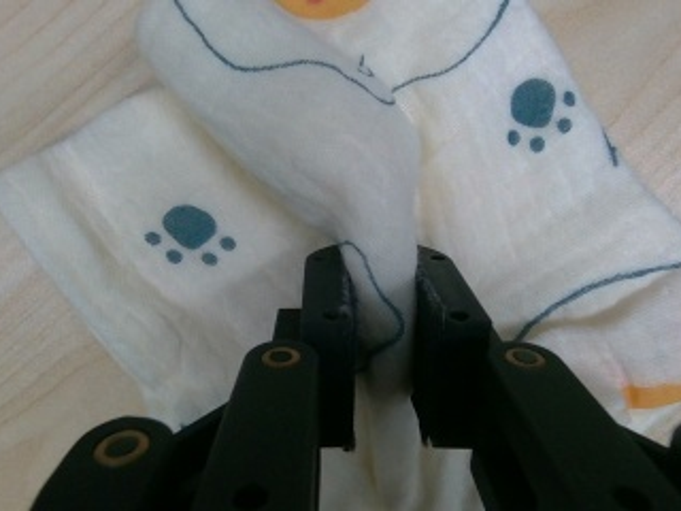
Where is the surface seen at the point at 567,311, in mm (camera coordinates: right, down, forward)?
(47, 12, 96)

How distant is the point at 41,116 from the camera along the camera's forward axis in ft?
0.368

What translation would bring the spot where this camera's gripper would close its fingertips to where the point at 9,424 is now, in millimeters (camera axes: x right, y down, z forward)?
(-93, 36, 3)

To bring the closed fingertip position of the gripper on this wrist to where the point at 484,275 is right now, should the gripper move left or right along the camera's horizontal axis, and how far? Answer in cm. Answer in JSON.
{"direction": "right", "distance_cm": 2.2}

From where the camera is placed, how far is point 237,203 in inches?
3.71

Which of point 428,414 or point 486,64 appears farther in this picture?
point 486,64

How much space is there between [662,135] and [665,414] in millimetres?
65

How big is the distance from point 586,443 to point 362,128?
2.56 inches

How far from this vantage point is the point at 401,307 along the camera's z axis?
3.62 inches

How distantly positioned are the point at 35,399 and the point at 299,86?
0.102 m

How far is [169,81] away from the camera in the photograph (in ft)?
0.298

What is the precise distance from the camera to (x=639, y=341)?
0.095 meters

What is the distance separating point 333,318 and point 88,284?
0.055 metres

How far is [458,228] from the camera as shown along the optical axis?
0.314 ft

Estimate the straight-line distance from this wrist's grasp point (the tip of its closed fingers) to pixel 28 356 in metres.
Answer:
0.089

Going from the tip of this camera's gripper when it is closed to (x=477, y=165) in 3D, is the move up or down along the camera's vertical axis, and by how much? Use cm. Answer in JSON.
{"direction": "up", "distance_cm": 2.7}

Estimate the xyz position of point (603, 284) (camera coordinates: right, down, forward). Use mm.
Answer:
(54, 6, 95)

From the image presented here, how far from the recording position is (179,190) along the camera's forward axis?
0.305ft

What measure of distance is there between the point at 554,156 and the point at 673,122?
0.098ft

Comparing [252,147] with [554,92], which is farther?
[554,92]

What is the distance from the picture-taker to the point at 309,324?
76 mm

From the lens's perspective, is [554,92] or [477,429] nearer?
[477,429]

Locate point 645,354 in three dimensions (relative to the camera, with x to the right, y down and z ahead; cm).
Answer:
(6.3, 2.0, 9.5)

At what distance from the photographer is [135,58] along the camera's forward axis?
10.1 cm
